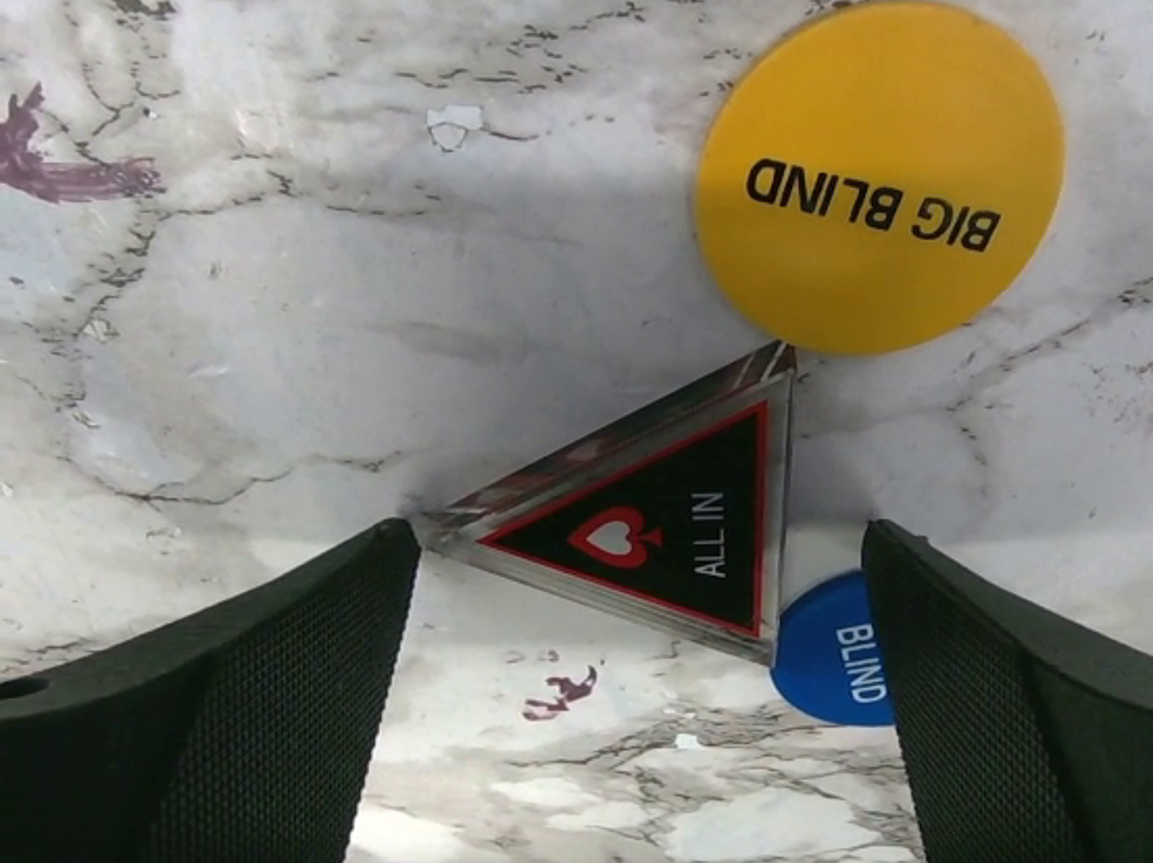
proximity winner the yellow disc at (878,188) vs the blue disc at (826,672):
yellow disc
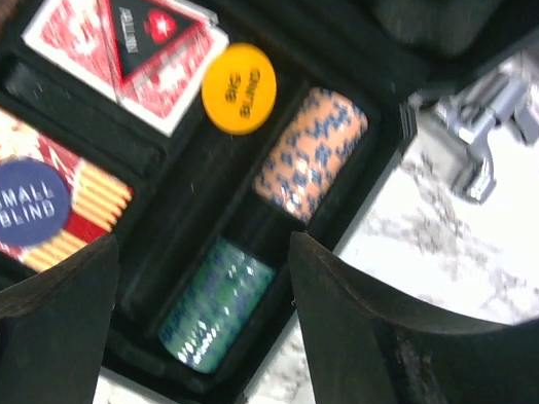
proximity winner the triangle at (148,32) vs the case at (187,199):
triangle
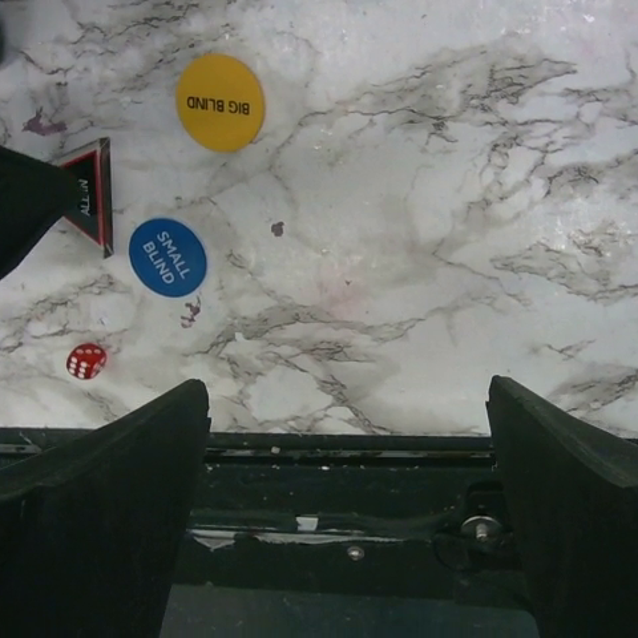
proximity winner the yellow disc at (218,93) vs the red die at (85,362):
yellow disc
